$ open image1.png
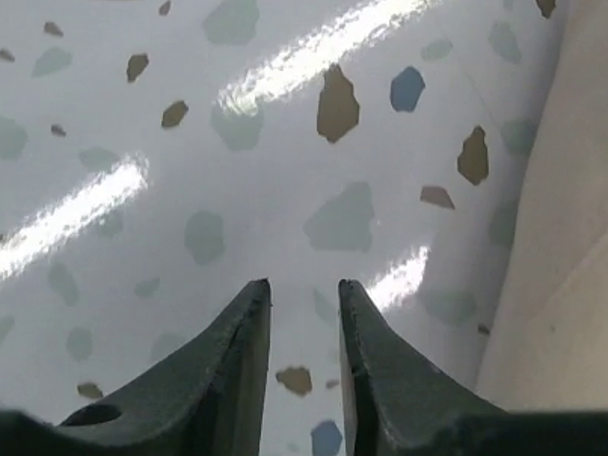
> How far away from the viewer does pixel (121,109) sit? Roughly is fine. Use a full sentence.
The distance between the camera and pixel (121,109) comes out to 8 inches.
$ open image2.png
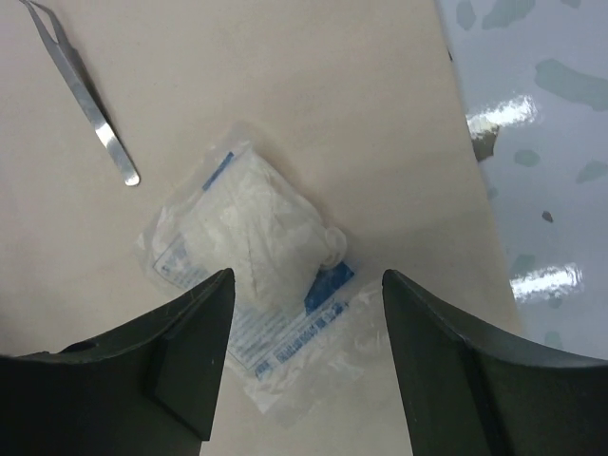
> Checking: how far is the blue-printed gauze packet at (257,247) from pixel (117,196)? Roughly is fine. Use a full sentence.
The Euclidean distance from the blue-printed gauze packet at (257,247) to pixel (117,196) measures 4 inches.
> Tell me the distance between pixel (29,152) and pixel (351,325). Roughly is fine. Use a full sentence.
Pixel (29,152) and pixel (351,325) sit about 9 inches from each other.
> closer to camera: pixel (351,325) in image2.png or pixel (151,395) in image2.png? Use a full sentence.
Of pixel (351,325) in image2.png and pixel (151,395) in image2.png, nearest the camera position is pixel (151,395) in image2.png.
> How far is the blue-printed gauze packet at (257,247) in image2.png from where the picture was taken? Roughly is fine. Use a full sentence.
Along the camera's viewing axis, the blue-printed gauze packet at (257,247) in image2.png is 7 inches out.
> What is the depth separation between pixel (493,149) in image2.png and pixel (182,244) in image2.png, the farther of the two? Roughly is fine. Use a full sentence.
Subtracting the depth of pixel (493,149) in image2.png from that of pixel (182,244) in image2.png gives 2 inches.
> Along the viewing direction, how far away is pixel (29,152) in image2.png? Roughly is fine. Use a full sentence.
The camera sees pixel (29,152) in image2.png at a depth of 9 inches.
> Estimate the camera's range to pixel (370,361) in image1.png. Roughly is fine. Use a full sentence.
Looking through the camera, pixel (370,361) in image1.png is about 4 inches away.
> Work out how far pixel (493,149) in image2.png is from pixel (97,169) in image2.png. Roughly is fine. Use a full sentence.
Pixel (493,149) in image2.png and pixel (97,169) in image2.png are 8 inches apart.
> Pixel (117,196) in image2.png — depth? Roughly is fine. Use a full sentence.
From the lens, pixel (117,196) in image2.png is about 8 inches away.
